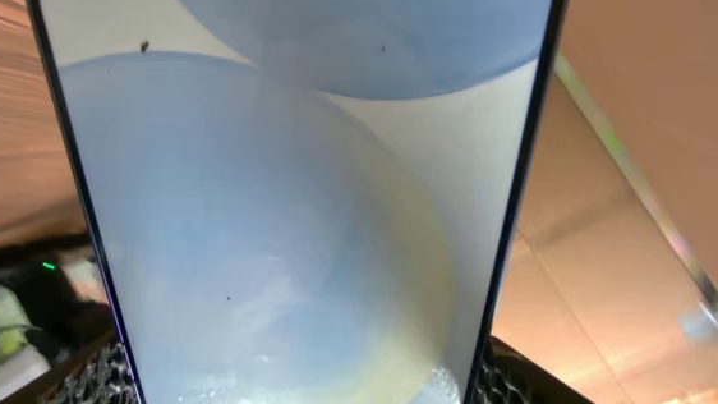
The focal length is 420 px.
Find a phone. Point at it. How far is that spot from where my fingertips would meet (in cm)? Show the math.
Where the fingertips would meet: at (306, 352), depth ≈ 9.5 cm
Phone: at (299, 109), depth ≈ 6.6 cm
Ahead = object depth - fingertip depth = 6.6 - 9.5 = -2.9 cm
Right of the fingertips ≈ -0.1 cm
Down from the fingertips ≈ -4.9 cm
Distance = √(ahead² + right² + down²) = √((-2.9)² + (-0.1)² + (-4.9)²) = 5.7 cm
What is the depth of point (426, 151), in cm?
6.7
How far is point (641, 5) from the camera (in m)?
0.48
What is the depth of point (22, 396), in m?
0.06
